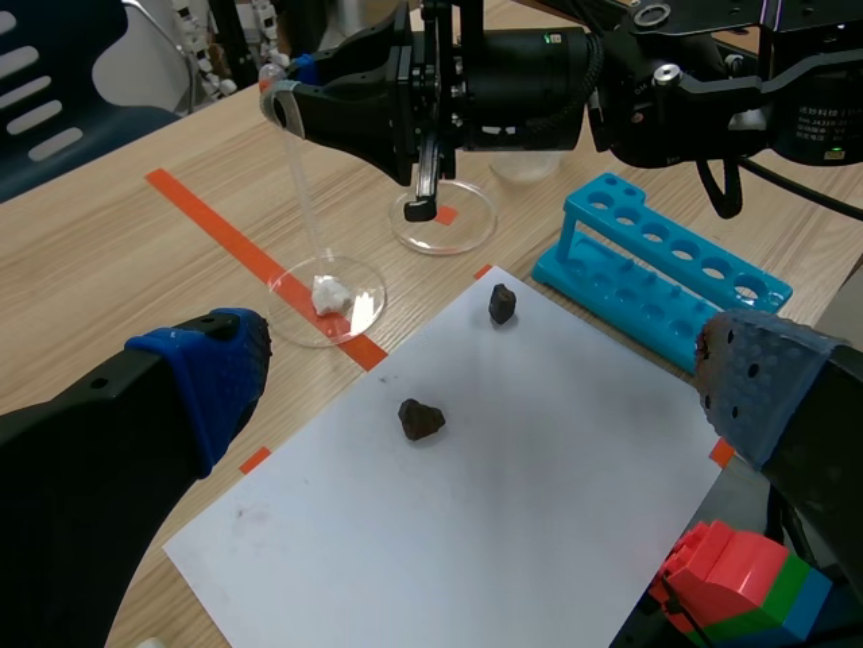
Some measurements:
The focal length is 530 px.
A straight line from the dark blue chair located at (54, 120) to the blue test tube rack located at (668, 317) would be 117cm long.
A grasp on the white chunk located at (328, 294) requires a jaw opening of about 3cm.
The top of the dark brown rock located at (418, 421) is 2cm above the tabletop.
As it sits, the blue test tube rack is 8cm tall.
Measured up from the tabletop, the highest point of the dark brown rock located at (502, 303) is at 2cm.
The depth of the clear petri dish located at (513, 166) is 48cm.
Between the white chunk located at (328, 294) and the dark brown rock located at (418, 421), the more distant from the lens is the white chunk.
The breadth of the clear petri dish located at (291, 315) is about 9cm.
